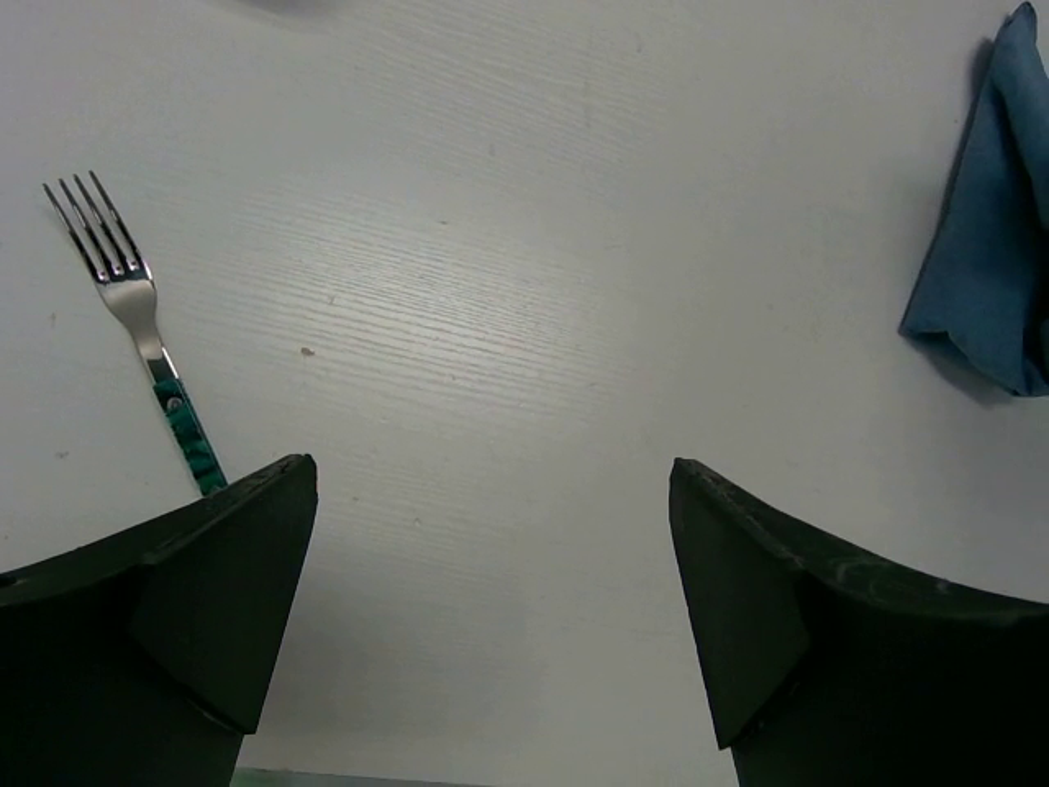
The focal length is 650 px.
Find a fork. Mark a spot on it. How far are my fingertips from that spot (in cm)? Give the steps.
Where the fingertips would meet: at (488, 472), depth ≈ 14.9 cm
Fork: at (118, 269), depth ≈ 30.8 cm
Forward = object depth - fingertip depth = 30.8 - 14.9 = 15.9 cm
Right of the fingertips ≈ -18.5 cm
Down from the fingertips ≈ -8.0 cm
Total distance = √(forward² + right² + down²) = √(15.9² + (-18.5)² + (-8.0)²) = 25.7 cm
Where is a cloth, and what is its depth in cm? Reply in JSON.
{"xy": [977, 302], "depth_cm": 43.0}
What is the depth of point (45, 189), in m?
0.289
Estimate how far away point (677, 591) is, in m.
0.384
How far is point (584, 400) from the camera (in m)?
0.374
